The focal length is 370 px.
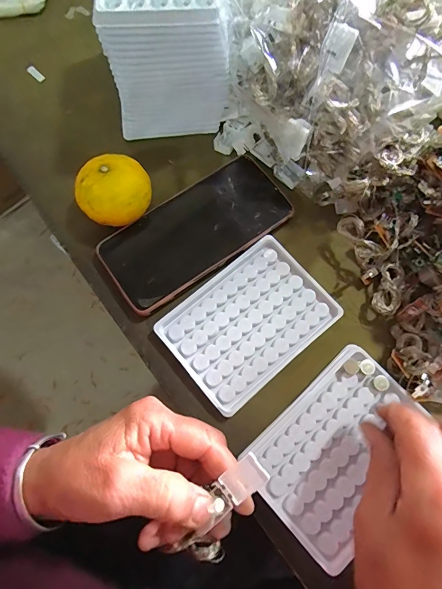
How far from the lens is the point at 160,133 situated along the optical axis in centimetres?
36.2

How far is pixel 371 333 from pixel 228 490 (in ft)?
0.57

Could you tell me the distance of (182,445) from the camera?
0.23m

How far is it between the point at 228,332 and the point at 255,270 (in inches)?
2.37

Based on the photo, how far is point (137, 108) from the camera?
13.12 inches

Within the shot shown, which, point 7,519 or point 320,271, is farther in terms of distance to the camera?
point 320,271

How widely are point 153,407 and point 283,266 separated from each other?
0.16m

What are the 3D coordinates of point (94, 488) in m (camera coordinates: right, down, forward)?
(-0.070, 0.107, 0.205)

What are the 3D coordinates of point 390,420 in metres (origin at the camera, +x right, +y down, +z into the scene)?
(0.100, 0.074, 0.218)

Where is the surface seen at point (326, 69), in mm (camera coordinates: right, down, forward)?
(75, -161, 266)

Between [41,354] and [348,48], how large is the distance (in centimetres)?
103.1

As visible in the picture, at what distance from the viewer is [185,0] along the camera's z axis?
0.26 metres

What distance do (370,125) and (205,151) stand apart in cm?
15.0

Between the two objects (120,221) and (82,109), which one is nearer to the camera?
(120,221)

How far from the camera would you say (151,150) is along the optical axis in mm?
370

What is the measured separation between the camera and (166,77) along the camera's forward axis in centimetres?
30.4

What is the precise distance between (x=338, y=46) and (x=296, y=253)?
0.517 ft

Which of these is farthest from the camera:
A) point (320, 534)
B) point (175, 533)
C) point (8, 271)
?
point (8, 271)

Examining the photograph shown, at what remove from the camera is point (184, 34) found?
0.27 metres

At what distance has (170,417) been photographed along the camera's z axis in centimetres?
24.2

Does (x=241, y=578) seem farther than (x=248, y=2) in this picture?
Yes

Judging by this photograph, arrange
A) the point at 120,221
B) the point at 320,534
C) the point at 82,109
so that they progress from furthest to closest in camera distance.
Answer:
the point at 82,109
the point at 120,221
the point at 320,534

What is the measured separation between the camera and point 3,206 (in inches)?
46.10
